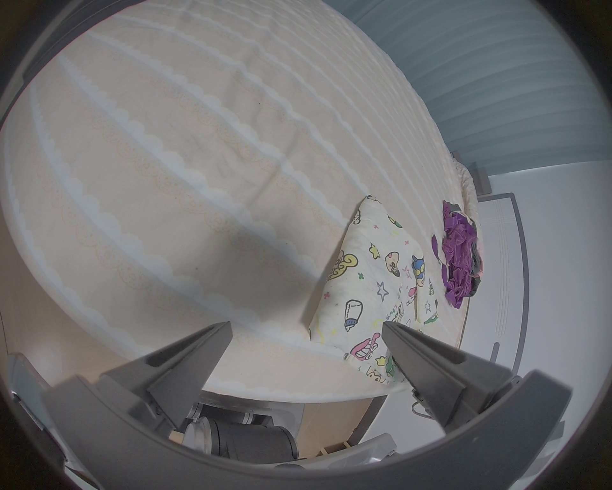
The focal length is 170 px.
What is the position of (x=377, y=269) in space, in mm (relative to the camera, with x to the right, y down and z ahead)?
(85, 29, 185)

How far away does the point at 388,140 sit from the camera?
313 mm

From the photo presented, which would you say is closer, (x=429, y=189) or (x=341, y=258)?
(x=341, y=258)

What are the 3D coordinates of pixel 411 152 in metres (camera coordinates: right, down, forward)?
(0.309, -0.269, 0.387)

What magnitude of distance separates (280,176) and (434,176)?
2.030ft

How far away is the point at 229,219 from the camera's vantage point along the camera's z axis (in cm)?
13.9

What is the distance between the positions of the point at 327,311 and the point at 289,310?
0.132ft

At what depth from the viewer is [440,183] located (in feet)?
1.745

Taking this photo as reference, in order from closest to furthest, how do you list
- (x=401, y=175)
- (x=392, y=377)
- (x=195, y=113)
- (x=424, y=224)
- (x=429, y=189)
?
(x=195, y=113)
(x=392, y=377)
(x=401, y=175)
(x=424, y=224)
(x=429, y=189)

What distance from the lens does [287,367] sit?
15.8cm

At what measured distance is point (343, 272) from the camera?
0.548 ft

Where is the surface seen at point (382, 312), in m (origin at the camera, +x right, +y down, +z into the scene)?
(0.094, 0.082, 0.181)

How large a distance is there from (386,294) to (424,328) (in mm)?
348

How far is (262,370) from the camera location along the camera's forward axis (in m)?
0.143

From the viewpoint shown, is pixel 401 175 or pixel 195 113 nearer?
pixel 195 113

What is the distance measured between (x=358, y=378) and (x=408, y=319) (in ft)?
0.439

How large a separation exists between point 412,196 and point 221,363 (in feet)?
1.508

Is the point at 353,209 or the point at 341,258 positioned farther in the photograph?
the point at 353,209

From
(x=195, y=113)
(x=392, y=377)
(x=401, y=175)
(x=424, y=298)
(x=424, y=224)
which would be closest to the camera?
(x=195, y=113)

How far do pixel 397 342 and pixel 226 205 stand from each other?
0.532 ft

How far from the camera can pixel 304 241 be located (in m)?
0.180

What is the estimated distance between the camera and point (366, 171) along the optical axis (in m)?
0.252

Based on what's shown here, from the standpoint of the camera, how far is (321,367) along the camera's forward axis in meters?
0.182
